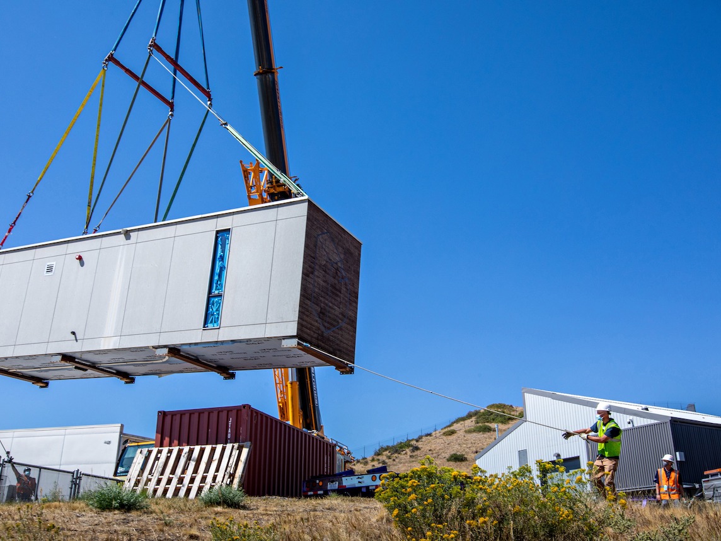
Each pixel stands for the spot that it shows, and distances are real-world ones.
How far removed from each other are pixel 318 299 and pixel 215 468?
20.3 feet

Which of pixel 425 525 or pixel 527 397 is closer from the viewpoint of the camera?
pixel 425 525

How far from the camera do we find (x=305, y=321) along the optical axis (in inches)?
439

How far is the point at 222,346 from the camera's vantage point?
11562mm

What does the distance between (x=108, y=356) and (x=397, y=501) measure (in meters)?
7.07

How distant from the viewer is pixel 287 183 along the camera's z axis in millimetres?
12856

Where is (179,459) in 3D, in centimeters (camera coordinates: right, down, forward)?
(-424, 444, 1595)

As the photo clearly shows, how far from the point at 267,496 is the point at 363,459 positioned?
1645 inches

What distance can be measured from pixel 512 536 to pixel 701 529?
9.61 feet

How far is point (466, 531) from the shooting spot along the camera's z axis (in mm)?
7623

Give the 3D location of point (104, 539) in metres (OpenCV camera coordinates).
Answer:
(-3.27, 3.43, 8.63)

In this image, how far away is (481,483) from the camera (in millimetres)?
7814

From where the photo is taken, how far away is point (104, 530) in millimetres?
9321

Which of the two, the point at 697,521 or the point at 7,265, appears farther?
the point at 7,265

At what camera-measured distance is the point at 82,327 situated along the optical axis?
12428 mm

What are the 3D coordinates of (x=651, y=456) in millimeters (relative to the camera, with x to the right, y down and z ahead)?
(9772, 6247, 23473)

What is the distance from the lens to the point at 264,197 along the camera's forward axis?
19.8 m

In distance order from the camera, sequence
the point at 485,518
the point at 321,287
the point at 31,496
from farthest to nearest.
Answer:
the point at 31,496 → the point at 321,287 → the point at 485,518

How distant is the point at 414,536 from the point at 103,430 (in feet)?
66.0

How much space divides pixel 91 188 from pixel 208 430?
6673 millimetres

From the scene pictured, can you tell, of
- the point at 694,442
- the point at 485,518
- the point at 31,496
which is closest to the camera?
the point at 485,518

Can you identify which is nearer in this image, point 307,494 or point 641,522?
point 641,522

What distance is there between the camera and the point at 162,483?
15476 mm
